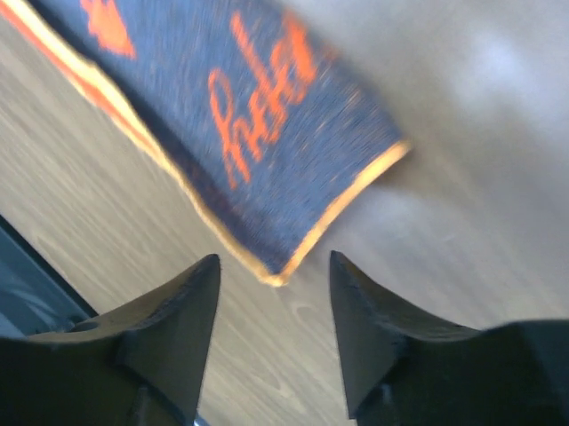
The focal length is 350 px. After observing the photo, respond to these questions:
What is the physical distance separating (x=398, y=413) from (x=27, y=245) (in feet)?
1.230

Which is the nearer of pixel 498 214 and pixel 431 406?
pixel 431 406

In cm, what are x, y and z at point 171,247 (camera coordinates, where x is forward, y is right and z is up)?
(25.9, -8.5, -2.3)

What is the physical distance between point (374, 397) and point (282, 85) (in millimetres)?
143

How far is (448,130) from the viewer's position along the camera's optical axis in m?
0.161

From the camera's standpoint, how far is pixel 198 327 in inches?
4.40

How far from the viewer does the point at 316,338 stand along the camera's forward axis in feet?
0.805

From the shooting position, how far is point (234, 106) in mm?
191

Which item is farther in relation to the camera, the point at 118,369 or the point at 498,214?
the point at 498,214

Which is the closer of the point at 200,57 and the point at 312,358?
the point at 200,57

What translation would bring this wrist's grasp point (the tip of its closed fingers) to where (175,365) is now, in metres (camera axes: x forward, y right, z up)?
(-0.060, -0.023, -0.019)

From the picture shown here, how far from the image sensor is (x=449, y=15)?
143mm

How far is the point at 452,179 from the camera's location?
0.556 ft

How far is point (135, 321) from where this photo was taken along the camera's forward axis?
0.256ft

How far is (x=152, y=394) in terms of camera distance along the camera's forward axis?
0.244ft

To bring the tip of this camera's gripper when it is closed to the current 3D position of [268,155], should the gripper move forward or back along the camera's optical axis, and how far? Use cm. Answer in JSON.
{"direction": "forward", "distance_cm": 4.6}

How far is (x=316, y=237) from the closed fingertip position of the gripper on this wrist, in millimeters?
52

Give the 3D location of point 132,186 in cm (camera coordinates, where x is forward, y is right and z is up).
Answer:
(24.8, -10.9, 2.0)

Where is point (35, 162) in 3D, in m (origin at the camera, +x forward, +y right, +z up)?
(0.276, -0.199, 0.042)

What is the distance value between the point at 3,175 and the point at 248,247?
236mm

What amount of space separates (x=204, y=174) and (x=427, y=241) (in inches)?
5.35

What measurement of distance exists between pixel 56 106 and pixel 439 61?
245 mm

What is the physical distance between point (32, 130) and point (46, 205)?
6.5 centimetres

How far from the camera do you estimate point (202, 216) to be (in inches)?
9.25

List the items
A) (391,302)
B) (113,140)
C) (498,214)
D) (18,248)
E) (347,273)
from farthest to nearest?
1. (18,248)
2. (113,140)
3. (498,214)
4. (347,273)
5. (391,302)

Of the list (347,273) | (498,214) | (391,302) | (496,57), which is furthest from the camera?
(498,214)

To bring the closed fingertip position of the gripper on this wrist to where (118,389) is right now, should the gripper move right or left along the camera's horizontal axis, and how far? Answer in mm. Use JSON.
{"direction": "left", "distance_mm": 24}
